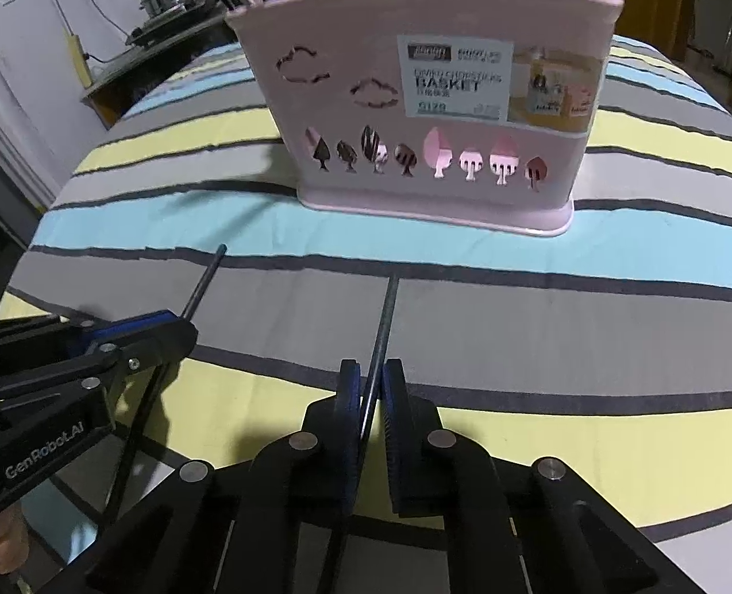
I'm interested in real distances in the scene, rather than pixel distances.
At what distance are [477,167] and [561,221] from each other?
0.049m

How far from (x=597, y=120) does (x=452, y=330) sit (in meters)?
0.186

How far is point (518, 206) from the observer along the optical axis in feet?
0.471

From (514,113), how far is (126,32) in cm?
180.9

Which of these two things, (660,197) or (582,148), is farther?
(660,197)

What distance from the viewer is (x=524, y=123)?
0.352 ft

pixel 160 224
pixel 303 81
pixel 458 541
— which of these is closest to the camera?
pixel 458 541

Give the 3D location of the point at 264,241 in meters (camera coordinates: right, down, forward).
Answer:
(-0.052, -0.028, 0.175)

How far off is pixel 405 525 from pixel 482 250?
11.5cm

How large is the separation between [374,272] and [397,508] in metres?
0.103

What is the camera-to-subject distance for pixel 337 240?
166 mm

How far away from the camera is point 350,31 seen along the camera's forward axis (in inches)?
3.72

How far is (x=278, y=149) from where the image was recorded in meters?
0.216

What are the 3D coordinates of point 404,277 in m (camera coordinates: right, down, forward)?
(0.016, -0.008, 0.149)

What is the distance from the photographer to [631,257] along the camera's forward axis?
12.9cm

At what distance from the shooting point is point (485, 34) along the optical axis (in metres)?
0.082

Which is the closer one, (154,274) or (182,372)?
(182,372)

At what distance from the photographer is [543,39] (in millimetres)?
76

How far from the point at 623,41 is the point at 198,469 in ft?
1.936

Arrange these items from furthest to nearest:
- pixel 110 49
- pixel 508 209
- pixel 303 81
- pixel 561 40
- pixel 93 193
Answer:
pixel 110 49 > pixel 93 193 > pixel 508 209 > pixel 303 81 > pixel 561 40

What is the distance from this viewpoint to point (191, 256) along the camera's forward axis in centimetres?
18.0

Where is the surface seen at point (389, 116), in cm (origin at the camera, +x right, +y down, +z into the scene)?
(0.9, -7.0, 12.4)
